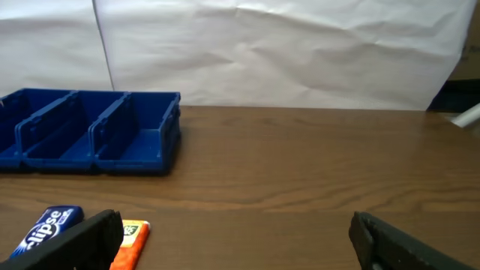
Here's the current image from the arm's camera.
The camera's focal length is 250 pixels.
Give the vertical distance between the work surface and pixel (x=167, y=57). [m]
0.12 m.
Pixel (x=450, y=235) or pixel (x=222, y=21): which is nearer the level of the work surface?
Pixel (x=450, y=235).
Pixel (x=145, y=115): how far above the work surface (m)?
0.03 m.
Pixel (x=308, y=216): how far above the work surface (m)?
0.00 m.
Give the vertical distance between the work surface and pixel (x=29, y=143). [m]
0.05 m.
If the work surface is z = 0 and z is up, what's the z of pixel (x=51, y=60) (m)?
0.11 m.
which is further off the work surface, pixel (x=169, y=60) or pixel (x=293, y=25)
Pixel (x=293, y=25).
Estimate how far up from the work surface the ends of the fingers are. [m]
0.17 m.
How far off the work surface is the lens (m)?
0.25 m.
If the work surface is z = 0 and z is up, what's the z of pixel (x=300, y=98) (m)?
0.03 m.
